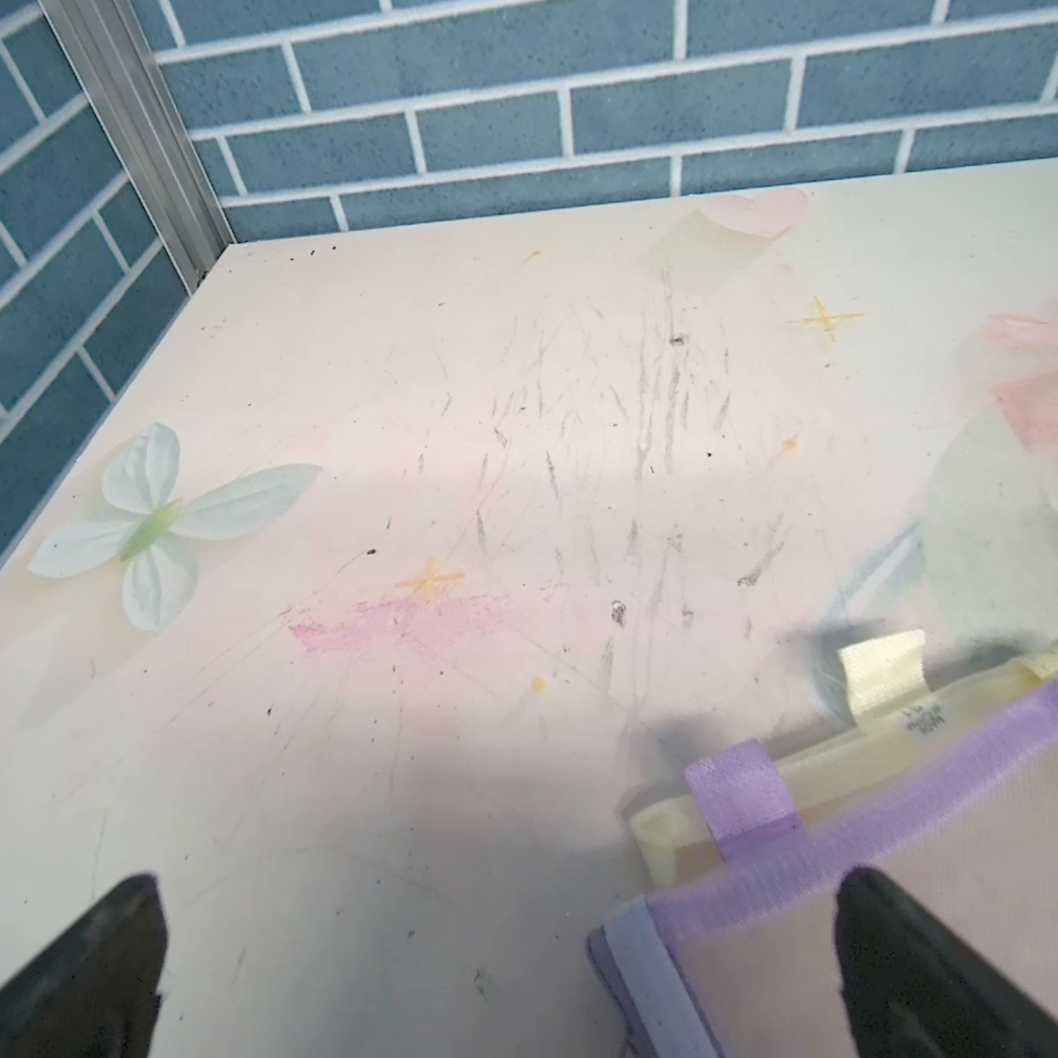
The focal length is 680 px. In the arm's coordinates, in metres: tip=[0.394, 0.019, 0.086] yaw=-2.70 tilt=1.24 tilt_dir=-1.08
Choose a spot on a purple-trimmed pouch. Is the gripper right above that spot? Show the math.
Purple-trimmed pouch: at (1023, 896)
Going straight down, the gripper lands at: (546, 999)
Offset right in the image ≈ 0.105 m
Offset up in the image ≈ 0.014 m
Image right, in the arm's axes = (cos(yaw), sin(yaw)) = (cos(-2.70), sin(-2.70)) = (-0.904, -0.427)
Image up, in the arm's axes = (-sin(yaw), cos(yaw)) = (0.427, -0.904)
Move = offset right * image right + offset up * image up = 0.105 * (-0.904, -0.427) + 0.014 * (0.427, -0.904) = (-0.089, -0.057) m
Goal = tip + move = (0.394, 0.019) + (-0.089, -0.057) = (0.305, -0.038) m
Distance to move = sqrt((-0.089)^2 + (-0.057)^2) = 0.106 m
Lined up (within 0.02 m)? 0.106 >= 0.02, so no
